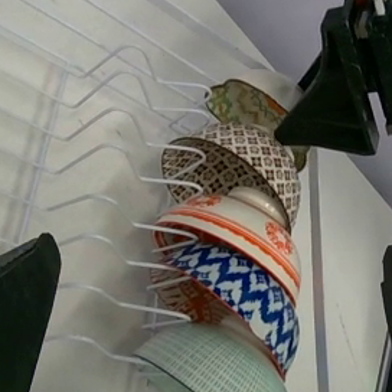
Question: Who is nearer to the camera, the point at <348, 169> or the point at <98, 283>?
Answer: point at <98, 283>

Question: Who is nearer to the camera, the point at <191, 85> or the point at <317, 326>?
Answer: point at <317, 326>

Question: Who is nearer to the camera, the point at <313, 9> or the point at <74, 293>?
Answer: point at <74, 293>

